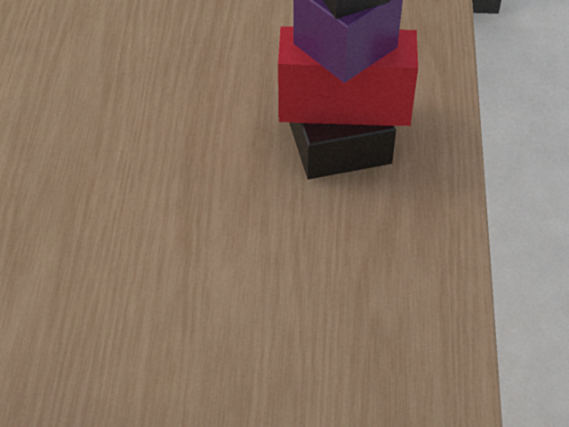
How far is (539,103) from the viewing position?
1.740 metres

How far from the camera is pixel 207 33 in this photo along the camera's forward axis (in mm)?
748

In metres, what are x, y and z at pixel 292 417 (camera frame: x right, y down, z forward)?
(0.004, 0.110, 0.565)

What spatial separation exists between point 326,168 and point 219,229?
0.079m

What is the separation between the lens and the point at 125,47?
73.9 cm

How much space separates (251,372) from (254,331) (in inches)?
1.04

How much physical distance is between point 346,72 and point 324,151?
68 millimetres

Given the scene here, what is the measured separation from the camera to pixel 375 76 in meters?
0.614

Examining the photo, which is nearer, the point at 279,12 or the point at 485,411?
the point at 485,411

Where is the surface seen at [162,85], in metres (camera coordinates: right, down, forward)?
(-0.084, -0.088, 0.716)

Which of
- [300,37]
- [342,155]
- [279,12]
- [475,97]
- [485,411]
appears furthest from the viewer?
[279,12]

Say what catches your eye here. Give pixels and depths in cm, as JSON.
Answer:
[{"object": "block", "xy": [352, 98], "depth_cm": 62.9}]

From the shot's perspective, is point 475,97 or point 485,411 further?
point 475,97

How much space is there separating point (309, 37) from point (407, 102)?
7.5 centimetres

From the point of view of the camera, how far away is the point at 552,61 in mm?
1799

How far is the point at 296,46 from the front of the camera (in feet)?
2.027

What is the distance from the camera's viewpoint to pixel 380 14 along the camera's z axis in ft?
1.901

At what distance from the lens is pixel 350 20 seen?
56.7 cm
